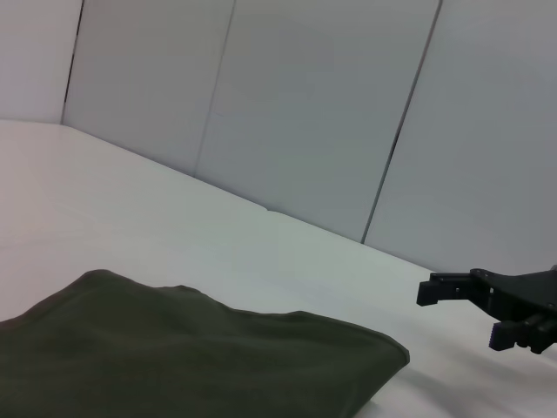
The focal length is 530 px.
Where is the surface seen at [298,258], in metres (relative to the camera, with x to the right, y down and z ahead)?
(0.035, 0.064, 0.736)

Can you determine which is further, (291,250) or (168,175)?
(168,175)

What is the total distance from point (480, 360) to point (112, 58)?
93.1 cm

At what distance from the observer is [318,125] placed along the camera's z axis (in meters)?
0.94

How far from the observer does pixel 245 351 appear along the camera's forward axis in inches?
16.48

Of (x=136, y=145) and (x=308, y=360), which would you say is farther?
(x=136, y=145)

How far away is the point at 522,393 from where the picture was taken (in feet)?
1.66

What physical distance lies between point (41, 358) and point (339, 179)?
2.145ft

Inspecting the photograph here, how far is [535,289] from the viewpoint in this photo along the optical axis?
459 millimetres

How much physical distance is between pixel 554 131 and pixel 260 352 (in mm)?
585

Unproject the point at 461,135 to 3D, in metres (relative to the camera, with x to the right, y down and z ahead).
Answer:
(0.293, -0.120, 0.828)

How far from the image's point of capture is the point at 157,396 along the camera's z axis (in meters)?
0.34

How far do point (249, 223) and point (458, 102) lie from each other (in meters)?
0.38

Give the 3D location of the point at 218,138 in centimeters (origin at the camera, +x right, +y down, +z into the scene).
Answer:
(-10.5, -14.6, 103.8)

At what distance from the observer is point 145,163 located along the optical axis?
1072 millimetres

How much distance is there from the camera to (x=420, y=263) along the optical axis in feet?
2.88

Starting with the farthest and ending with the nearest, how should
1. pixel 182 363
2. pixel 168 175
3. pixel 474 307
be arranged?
pixel 168 175
pixel 474 307
pixel 182 363

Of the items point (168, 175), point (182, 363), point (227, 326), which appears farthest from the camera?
point (168, 175)

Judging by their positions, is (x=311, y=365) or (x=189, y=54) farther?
(x=189, y=54)

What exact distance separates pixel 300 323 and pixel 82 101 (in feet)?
2.87

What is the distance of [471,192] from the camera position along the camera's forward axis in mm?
830

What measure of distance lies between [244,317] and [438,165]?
1.611 feet

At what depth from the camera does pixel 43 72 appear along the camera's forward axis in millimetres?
1125
